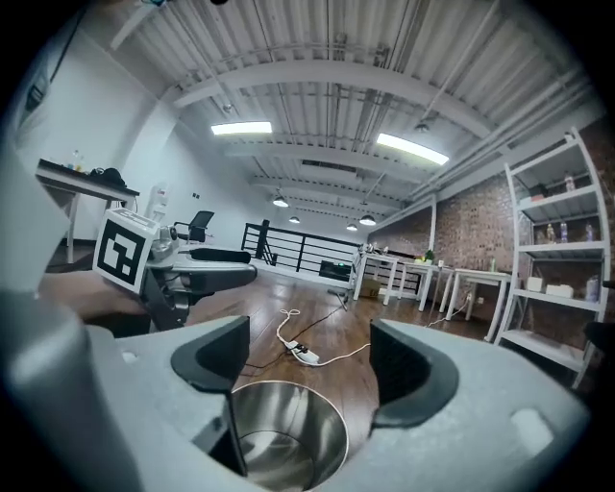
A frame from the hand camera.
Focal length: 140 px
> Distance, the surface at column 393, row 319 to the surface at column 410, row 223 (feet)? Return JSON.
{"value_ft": 11.6}
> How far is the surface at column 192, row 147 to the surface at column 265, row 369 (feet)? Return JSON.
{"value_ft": 12.9}
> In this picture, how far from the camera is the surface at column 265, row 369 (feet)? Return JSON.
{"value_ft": 1.8}
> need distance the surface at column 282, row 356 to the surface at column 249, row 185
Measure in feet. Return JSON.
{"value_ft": 17.1}
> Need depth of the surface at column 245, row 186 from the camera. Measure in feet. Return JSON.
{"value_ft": 14.6}
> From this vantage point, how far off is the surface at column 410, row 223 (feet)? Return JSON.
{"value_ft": 12.6}
